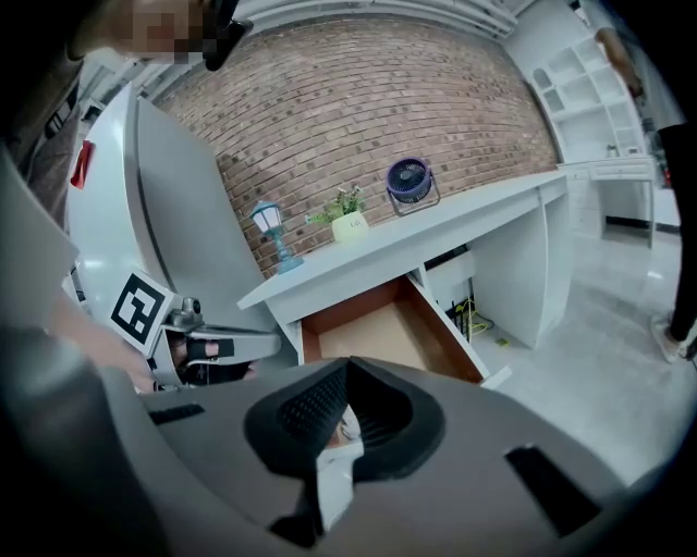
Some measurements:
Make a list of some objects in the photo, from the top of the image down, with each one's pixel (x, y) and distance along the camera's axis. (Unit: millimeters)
1. purple desk fan: [408, 182]; 478 mm
2. blue lantern lamp: [266, 215]; 340 mm
3. potted green plant: [345, 218]; 517 mm
4. open wooden drawer: [394, 321]; 400 mm

